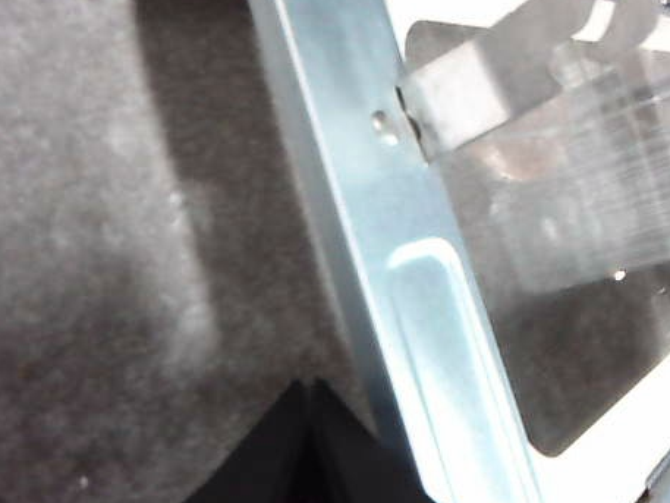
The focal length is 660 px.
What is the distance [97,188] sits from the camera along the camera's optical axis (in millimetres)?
127

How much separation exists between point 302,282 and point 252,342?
0.070 feet

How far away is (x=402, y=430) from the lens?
9.9 centimetres

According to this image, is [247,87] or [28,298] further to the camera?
[247,87]

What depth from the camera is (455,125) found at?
0.12m

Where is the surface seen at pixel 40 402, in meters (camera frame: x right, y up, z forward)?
(-0.049, -0.025, 0.111)

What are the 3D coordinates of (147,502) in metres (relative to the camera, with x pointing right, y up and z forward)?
(-0.034, -0.045, 0.120)

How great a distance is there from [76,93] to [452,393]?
0.295 ft

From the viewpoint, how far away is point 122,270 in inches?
4.98

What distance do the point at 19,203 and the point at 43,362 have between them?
28 mm

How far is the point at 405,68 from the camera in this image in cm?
12.2

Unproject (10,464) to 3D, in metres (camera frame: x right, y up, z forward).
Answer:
(-0.052, -0.034, 0.106)

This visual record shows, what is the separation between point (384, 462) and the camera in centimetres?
8.8

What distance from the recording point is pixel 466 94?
0.392 ft

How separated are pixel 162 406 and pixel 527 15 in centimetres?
9.7

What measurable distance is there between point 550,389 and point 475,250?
0.138 ft

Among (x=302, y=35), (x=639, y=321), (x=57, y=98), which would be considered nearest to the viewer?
(x=302, y=35)

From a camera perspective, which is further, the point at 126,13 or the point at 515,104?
the point at 126,13

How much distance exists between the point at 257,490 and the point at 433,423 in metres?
0.03

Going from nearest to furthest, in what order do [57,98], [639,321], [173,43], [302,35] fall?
[302,35] < [57,98] < [173,43] < [639,321]

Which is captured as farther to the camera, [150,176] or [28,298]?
[150,176]

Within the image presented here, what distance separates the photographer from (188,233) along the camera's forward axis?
139mm

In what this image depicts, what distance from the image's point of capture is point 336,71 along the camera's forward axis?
107 millimetres
